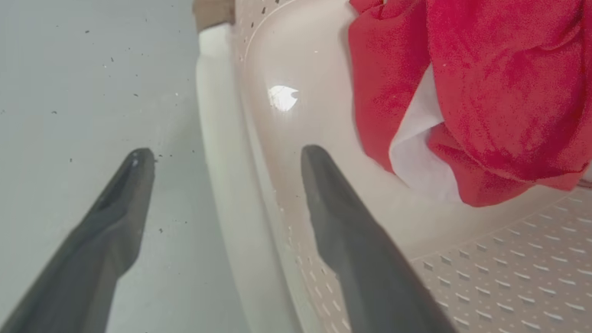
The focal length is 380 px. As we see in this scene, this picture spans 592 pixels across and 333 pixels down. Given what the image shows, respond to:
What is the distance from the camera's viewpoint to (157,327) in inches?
10.45

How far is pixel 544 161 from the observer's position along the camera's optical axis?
0.227 metres

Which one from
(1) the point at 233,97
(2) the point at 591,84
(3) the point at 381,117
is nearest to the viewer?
(1) the point at 233,97

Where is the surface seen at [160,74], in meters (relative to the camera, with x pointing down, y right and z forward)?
(-0.064, -0.094, 0.249)

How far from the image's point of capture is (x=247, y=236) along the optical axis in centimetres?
11.0

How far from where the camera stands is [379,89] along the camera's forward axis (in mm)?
249

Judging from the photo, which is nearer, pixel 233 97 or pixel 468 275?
pixel 233 97

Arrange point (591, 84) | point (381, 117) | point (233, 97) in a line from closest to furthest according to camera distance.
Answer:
point (233, 97)
point (591, 84)
point (381, 117)

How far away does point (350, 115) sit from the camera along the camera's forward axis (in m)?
0.267

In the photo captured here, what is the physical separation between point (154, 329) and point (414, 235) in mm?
196

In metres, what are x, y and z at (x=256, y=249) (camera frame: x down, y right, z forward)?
(0.024, -0.011, 0.109)

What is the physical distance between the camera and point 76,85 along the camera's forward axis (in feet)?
0.791

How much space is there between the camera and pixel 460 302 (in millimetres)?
237

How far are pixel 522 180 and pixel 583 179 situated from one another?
0.079 meters

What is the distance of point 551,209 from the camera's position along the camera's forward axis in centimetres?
29.2

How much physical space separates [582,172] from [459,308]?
0.321 feet

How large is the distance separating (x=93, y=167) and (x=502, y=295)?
0.269m

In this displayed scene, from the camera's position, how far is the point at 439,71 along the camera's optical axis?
21.7 cm

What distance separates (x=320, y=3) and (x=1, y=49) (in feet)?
0.738

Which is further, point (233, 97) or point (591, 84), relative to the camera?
point (591, 84)

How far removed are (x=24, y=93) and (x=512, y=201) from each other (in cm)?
35.5

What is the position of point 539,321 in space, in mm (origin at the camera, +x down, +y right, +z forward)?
(78, 123, 215)

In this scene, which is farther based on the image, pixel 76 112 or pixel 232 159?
pixel 76 112
